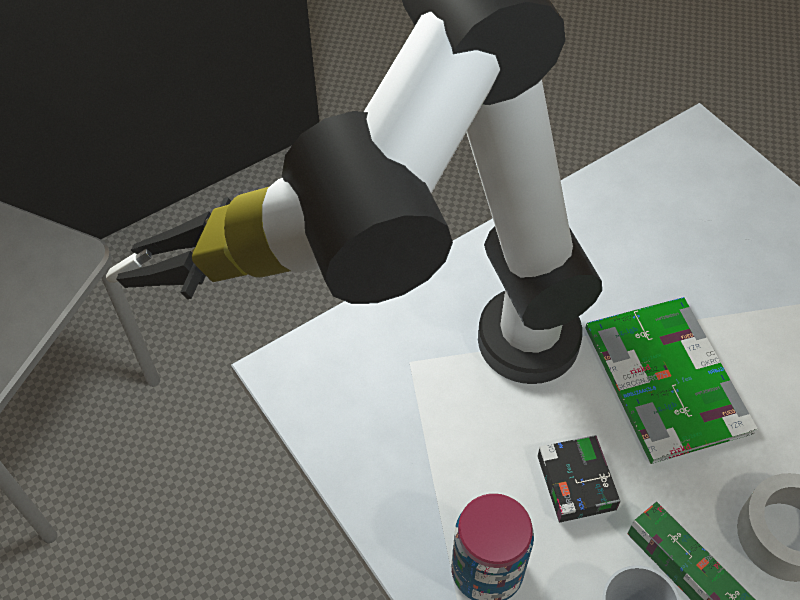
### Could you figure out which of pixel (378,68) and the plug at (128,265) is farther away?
pixel (378,68)

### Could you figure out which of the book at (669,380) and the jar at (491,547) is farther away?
book

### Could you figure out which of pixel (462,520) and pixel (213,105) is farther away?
pixel (213,105)

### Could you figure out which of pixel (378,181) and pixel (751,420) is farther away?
pixel (751,420)

